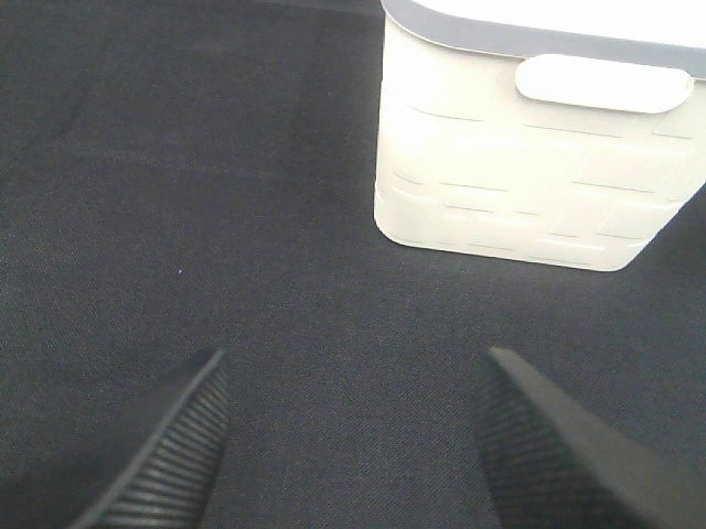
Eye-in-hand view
How far back from the lens is pixel [413, 61], in cm? Answer: 31.8 cm.
Camera-to-pixel [122, 97] range, in cm? Answer: 54.7 cm.
Does the camera see pixel [323, 327] from a shorter distance than pixel [146, 44]? Reply YES or NO. Answer: YES.
How far does pixel [341, 157] lie from the point of view of this shot, in cm? Answer: 52.0 cm.
Camera distance of pixel [687, 111], in cm? Answer: 31.4 cm.
